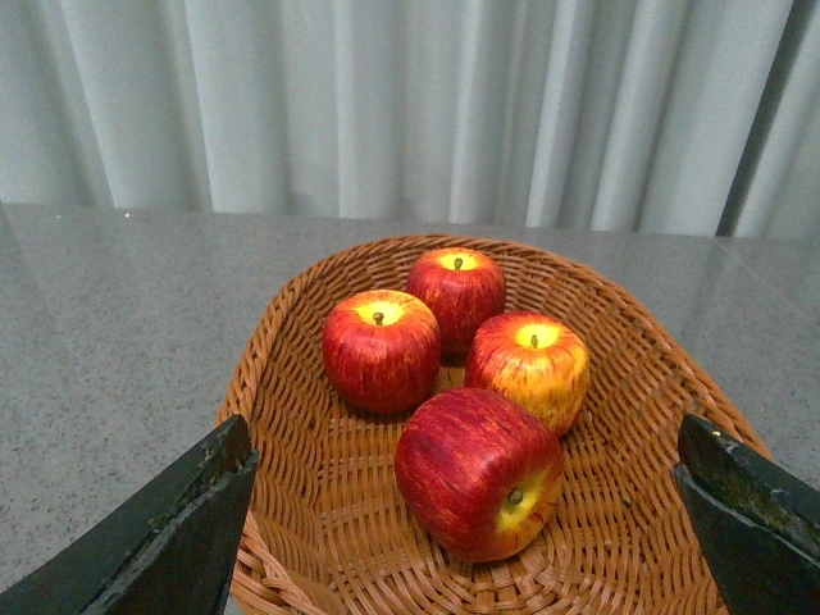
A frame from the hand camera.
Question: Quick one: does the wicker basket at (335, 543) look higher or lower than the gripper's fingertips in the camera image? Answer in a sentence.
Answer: In the camera image, the wicker basket at (335, 543) appears lower than the gripper's fingertips.

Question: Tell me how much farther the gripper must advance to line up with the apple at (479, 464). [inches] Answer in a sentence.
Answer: Projected onto the approach axis, the distance from the fingertips to the apple at (479, 464) comes to 2.5 in.

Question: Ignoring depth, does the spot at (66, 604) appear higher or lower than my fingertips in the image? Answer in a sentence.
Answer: The spot at (66, 604) is lower in the image.

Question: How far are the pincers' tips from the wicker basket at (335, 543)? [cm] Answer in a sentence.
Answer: The wicker basket at (335, 543) is located 16.1 cm from the end effector's fingertips.

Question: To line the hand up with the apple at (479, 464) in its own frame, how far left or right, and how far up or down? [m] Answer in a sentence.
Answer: In the tool frame, pointing the fingers straight at the apple at (479, 464) calls for a shift of 0.018 m to the right and 0.078 m down.

